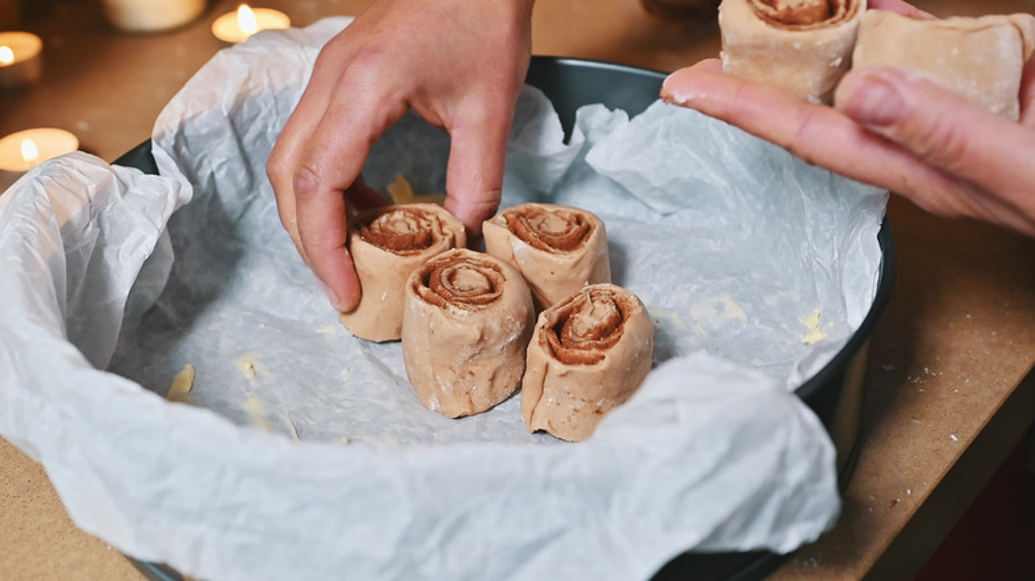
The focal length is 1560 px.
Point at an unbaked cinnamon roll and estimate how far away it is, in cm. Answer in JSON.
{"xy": [466, 332], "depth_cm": 54.8}
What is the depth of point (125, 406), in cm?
45.3
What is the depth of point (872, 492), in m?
0.530
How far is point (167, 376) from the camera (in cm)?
59.1
